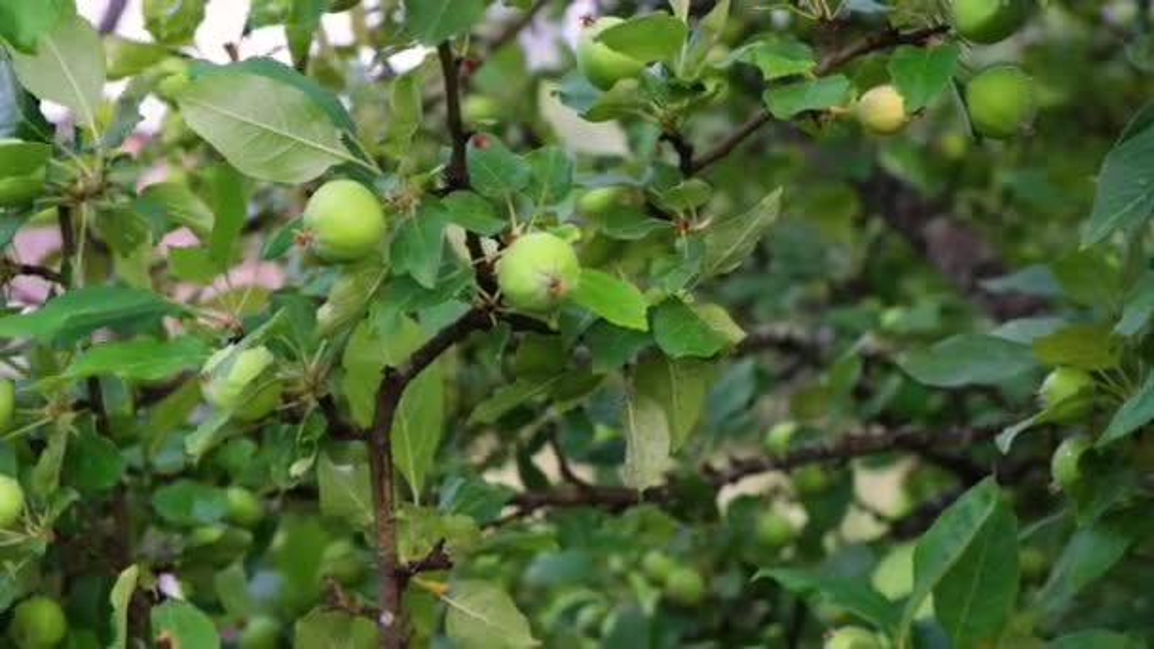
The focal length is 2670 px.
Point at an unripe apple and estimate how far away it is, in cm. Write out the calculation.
Position in the image: (344, 221)
Edges: (323, 185), (363, 257)
Apparent size = sqrt((363 - 323)^2 + (257 - 185)^2) = 82 px
Physical size: about 3.3 cm
Depth = focal length * physical size / apparent size = 2670 * 3.3 / 82 = 107.5 cm
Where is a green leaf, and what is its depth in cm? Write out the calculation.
Position in the image: (262, 126)
Edges: (183, 92), (361, 164)
Apparent size = sqrt((361 - 183)^2 + (164 - 92)^2) = 192 px
Physical size: about 7.9 cm
Depth = focal length * physical size / apparent size = 2670 * 7.9 / 192 = 109.9 cm
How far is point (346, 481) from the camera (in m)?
1.220
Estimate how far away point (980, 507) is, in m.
1.184
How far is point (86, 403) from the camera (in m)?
1.287
